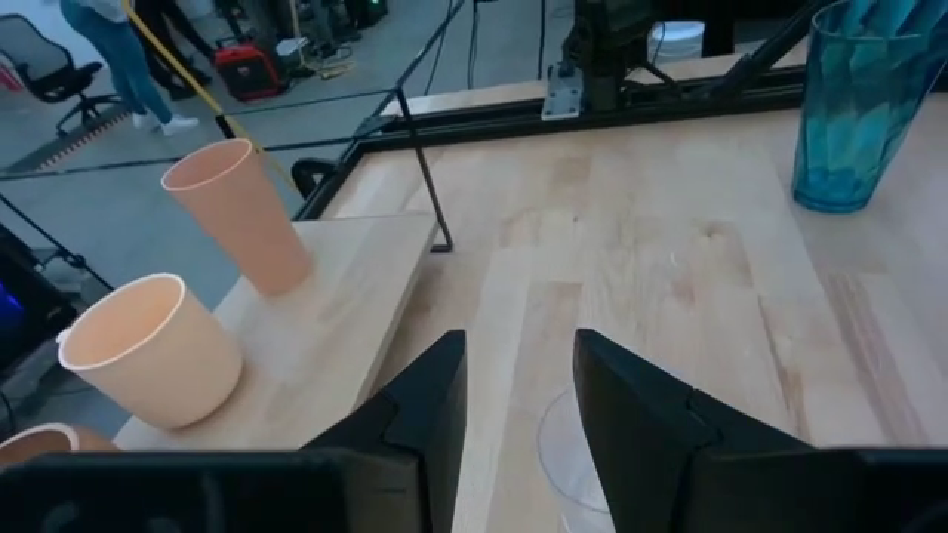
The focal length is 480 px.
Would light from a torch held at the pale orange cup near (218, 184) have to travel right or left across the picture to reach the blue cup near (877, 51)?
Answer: right
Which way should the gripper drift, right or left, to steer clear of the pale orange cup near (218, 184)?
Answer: right
